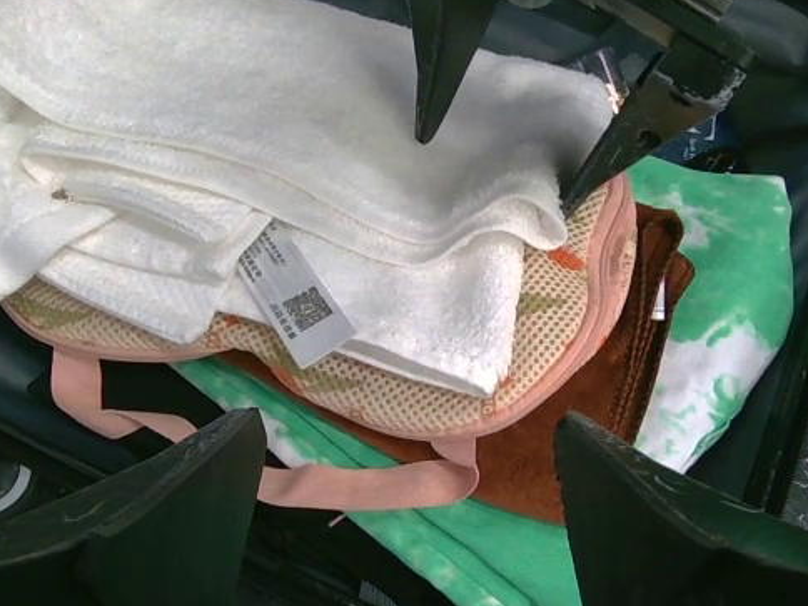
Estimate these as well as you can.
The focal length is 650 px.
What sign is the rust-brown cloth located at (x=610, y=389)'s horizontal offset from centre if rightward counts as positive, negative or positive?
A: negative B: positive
B
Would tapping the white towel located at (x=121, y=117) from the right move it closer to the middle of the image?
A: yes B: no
B
